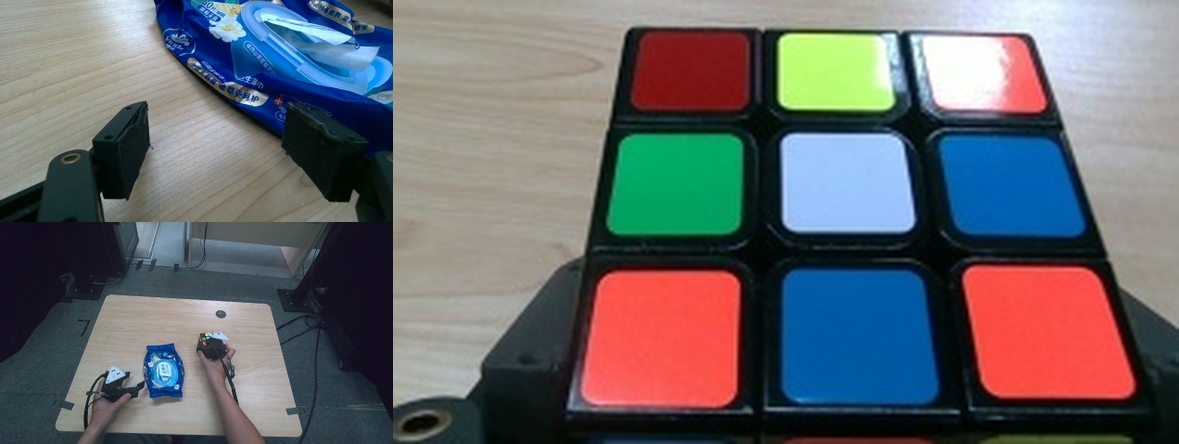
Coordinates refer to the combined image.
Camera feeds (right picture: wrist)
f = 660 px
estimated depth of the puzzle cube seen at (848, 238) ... 70 millimetres
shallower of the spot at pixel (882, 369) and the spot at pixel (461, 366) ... The spot at pixel (882, 369)
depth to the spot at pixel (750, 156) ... 76 millimetres
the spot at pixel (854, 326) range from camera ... 64 millimetres
